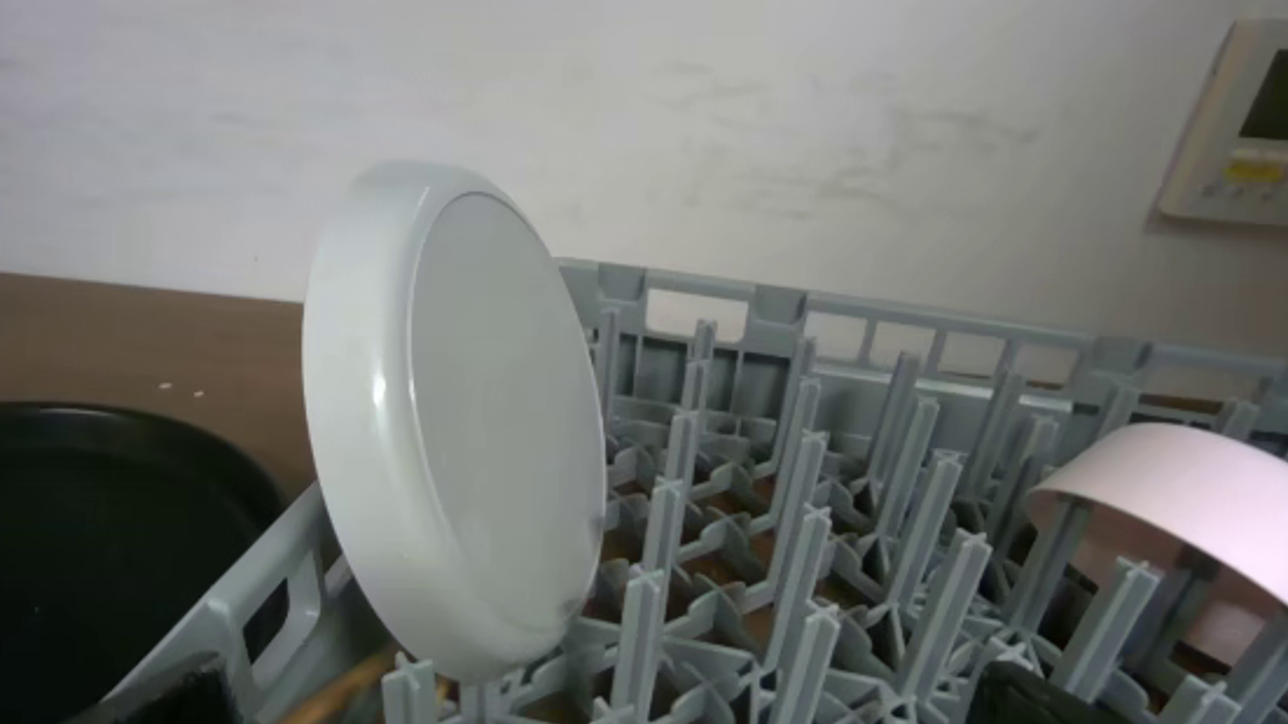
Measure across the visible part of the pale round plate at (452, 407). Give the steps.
True span: about 15.7 cm
Edge pixels: (411, 164), (496, 673)
Span in the image = sqrt((496 - 411)^2 + (673 - 164)^2) = 516 px
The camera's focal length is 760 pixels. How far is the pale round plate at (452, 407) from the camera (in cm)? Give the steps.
Depth = focal length * true span / span in the image = 760 * 15.7 / 516 = 23.1 cm
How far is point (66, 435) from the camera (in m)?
0.419
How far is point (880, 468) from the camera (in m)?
0.426
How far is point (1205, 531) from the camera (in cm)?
24.5
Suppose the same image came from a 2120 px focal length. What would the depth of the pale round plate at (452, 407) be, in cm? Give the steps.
Depth = focal length * true span / span in the image = 2120 * 15.7 / 516 = 64.5 cm
